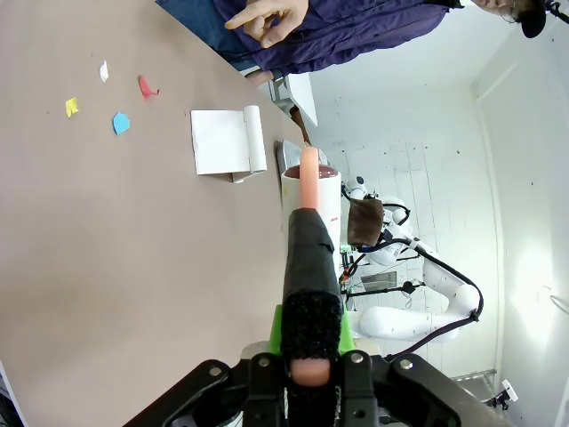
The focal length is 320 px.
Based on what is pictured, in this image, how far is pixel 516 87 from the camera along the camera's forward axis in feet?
7.664

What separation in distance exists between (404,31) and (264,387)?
88.9cm

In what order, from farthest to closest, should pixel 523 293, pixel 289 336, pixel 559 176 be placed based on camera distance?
pixel 523 293
pixel 559 176
pixel 289 336

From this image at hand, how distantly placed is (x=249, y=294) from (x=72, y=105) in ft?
1.471

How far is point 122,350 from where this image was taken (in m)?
0.275

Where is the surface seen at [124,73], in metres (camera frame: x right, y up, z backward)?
(-0.191, 0.172, -0.323)

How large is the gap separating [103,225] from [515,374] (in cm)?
408.7

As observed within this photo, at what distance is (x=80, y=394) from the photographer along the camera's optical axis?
21.1 centimetres

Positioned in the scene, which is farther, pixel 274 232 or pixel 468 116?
pixel 468 116

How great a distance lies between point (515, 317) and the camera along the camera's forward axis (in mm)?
2869

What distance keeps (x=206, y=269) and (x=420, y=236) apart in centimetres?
373.4

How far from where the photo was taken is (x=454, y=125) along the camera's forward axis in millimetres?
3506

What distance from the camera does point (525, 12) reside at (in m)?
0.498

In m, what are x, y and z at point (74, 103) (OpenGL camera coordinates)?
(-0.203, 0.110, -0.251)

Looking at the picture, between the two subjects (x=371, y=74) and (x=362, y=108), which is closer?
(x=371, y=74)

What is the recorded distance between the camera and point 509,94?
8.272 ft

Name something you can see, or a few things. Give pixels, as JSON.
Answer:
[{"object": "lint roller", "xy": [312, 191]}]

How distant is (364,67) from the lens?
3.334m
